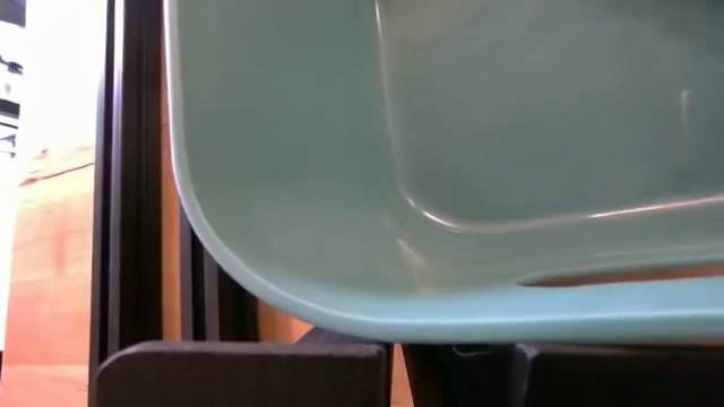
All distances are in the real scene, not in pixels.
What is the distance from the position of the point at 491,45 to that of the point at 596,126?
1.64 inches

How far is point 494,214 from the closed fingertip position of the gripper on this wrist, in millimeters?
38

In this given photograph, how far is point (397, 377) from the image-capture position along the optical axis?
123 millimetres

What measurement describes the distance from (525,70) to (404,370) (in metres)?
0.106

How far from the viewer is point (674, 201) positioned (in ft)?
0.340

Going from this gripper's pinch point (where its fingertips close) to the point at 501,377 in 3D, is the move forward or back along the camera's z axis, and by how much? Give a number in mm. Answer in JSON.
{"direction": "back", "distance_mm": 67}

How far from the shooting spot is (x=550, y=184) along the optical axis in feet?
0.375

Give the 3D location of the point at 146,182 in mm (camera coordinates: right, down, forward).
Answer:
(-106, -12, 177)

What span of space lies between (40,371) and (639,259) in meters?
0.279

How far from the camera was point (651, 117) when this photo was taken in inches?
4.12

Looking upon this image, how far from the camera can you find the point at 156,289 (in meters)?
0.169

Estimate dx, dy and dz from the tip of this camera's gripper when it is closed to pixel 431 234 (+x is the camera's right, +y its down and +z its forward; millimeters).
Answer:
(13, -10, 15)

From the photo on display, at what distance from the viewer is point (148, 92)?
0.612 ft

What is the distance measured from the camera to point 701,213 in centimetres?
10.1

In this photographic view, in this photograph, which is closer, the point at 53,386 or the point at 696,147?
the point at 696,147

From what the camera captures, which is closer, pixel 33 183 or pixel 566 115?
pixel 566 115

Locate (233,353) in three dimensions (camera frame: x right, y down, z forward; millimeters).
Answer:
(-13, 14, 35)

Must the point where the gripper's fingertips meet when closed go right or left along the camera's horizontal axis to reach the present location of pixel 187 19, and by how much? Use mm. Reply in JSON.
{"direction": "left", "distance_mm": 52}

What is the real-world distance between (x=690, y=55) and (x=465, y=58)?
62 mm

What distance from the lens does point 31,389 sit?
0.197 metres

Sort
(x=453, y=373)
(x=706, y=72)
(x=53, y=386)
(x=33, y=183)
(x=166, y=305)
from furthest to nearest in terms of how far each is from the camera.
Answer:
(x=33, y=183), (x=53, y=386), (x=166, y=305), (x=706, y=72), (x=453, y=373)

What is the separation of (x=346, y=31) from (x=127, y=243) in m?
0.134

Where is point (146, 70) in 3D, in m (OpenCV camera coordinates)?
(-0.113, -0.070, 0.188)

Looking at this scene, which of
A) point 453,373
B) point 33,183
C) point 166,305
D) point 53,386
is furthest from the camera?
point 33,183

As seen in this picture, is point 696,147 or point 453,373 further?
point 696,147

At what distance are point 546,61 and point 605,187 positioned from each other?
4.3cm

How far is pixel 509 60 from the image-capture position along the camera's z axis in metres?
0.118
